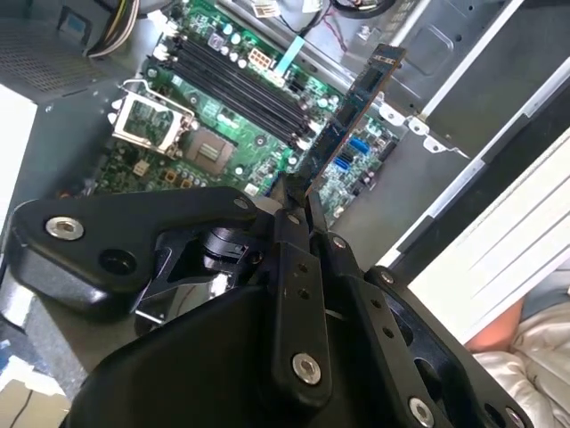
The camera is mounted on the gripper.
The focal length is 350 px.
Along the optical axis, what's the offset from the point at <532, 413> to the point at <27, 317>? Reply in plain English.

Something like -57.1 centimetres.

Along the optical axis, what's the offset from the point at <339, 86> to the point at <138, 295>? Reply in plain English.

Something like -27.3 centimetres.

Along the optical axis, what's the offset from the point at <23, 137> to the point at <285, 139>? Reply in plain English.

Something like 14.0 centimetres.

